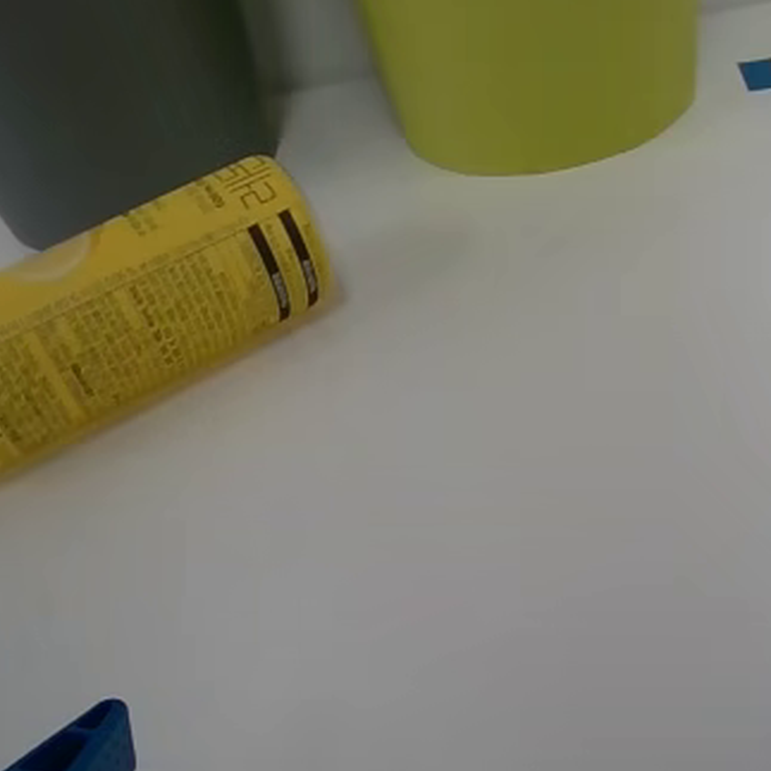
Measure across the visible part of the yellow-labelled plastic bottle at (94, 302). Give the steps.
Real size: about 6.4 cm
Opposite edges: (67, 242), (141, 403)
Size in pixels = sqrt((141 - 67)^2 + (403 - 242)^2) = 177 px
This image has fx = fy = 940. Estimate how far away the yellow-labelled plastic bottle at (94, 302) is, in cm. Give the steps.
Distance = focal length * real size / size in pixels = 940 * 6.4 / 177 = 34.0 cm
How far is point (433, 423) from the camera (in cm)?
32.9
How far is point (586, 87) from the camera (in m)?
0.422
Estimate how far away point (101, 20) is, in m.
0.407
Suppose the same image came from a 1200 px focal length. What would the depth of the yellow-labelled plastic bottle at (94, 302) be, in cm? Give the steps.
Distance = focal length * real size / size in pixels = 1200 * 6.4 / 177 = 43.4 cm
